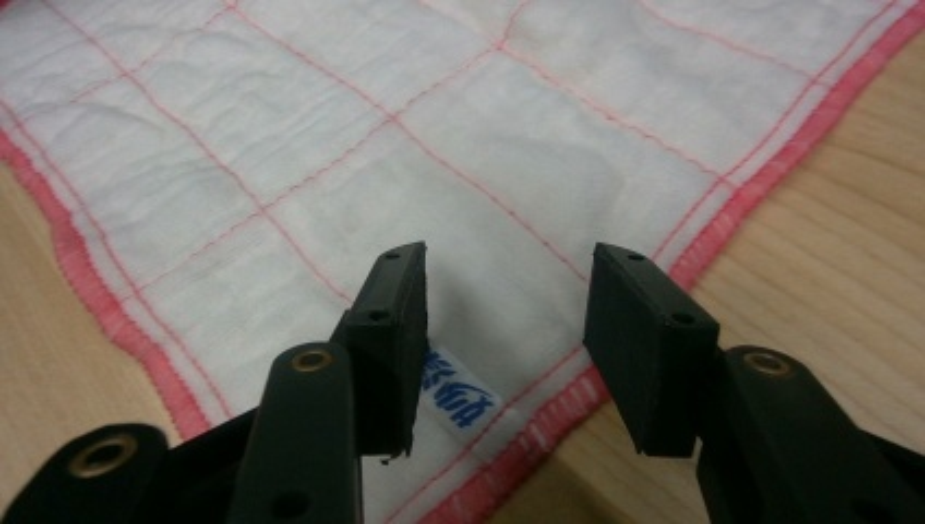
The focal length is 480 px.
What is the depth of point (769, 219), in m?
0.12
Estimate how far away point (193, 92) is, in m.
0.16
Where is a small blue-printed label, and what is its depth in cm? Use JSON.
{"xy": [463, 400], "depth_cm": 10.5}
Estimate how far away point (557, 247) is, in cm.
12.2
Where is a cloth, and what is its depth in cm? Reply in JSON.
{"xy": [249, 140], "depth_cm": 14.9}
